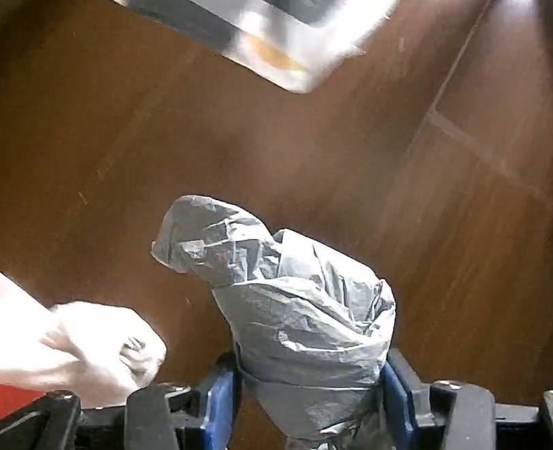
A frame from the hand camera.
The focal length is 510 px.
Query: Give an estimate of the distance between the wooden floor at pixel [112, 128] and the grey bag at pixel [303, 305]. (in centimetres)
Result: 20.6
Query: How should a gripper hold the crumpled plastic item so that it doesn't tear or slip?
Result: Close the jaws gently but firmly around its thick, bunched-up middle.
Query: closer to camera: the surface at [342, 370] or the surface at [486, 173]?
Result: surface at [342, 370]
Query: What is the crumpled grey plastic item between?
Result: The gripper's jaws
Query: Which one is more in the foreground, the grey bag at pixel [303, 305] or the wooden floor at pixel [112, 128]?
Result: grey bag
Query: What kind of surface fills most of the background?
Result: A dark brown wood-look floor
